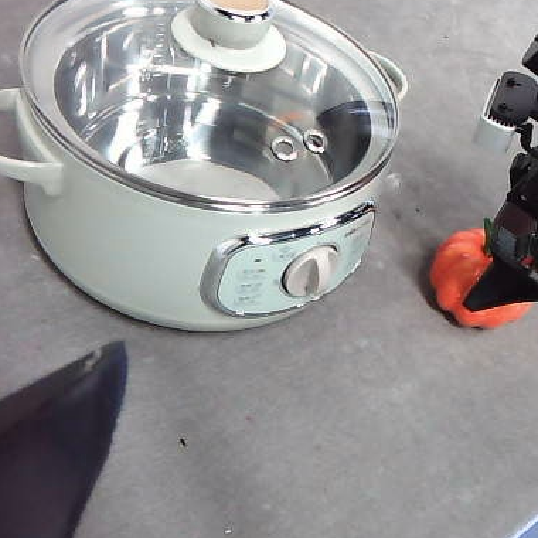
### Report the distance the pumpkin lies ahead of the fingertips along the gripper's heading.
Around 13in to go.

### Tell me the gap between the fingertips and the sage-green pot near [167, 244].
10in in a straight line.

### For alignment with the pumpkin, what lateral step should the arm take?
Roughly 3in right for the pumpkin.

